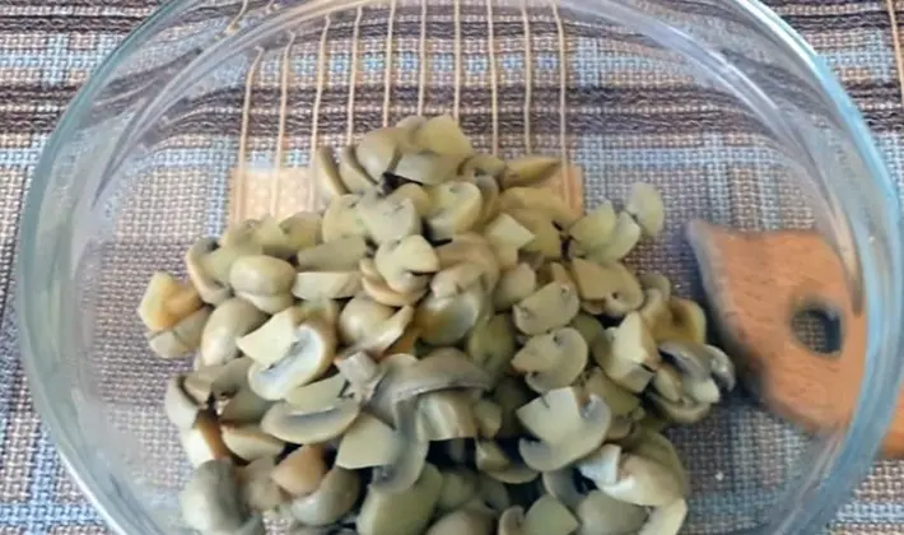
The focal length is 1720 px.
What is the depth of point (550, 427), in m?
0.469
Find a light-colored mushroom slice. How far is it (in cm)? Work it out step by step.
Position in the image: (310, 422)
Edge pixels: (261, 427), (357, 417)
Apparent size = √((357 − 261)² + (427 − 417)²) = 97 px
Actual size ≈ 2.6 cm
Distance from the camera = focal length × actual size / apparent size = 1720 × 2.6 / 97 = 46.1 cm
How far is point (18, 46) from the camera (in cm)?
61.6
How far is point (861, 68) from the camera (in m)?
0.603
